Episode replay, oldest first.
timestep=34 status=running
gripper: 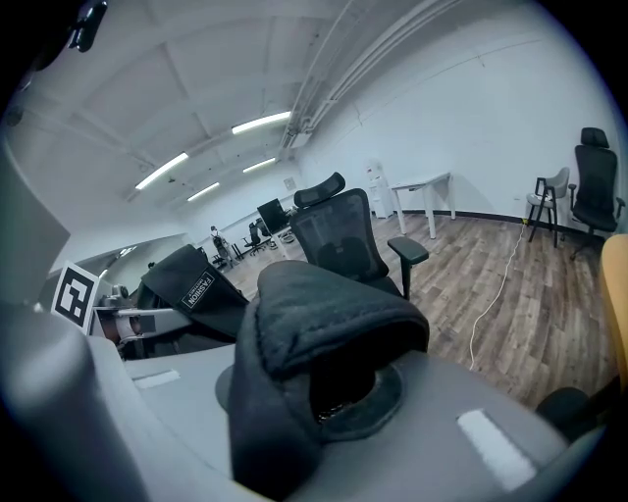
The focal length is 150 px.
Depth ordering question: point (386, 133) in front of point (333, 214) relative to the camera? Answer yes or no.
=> no
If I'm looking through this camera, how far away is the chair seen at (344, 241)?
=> 2.9 ft
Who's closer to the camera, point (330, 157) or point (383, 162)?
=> point (383, 162)
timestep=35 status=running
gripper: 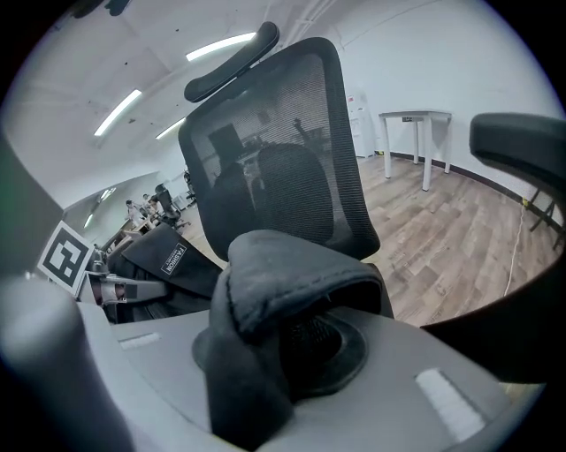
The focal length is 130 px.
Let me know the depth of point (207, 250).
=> 5.1 ft
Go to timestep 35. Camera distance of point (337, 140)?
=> 0.7 ft
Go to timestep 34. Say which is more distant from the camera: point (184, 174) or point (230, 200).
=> point (230, 200)
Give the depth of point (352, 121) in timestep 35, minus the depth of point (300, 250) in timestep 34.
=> -5.2 ft
